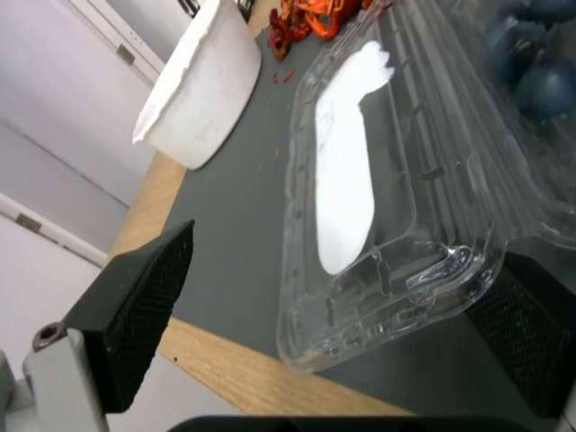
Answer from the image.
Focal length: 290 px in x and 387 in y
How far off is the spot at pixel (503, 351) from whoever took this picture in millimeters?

86

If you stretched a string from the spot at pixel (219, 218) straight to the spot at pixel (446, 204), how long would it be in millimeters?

253

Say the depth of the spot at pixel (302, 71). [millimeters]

340

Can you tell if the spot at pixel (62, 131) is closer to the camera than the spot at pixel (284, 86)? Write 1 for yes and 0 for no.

0

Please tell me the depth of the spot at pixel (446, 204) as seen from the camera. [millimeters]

146

